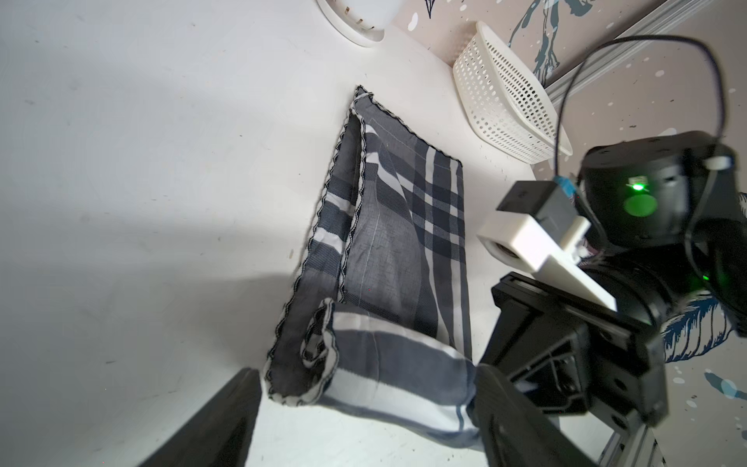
Q1. What's the spacing between the jaw tips and the cloth seen at (369, 354) (centimetres)? Roughly is fine.
A1. around 5 cm

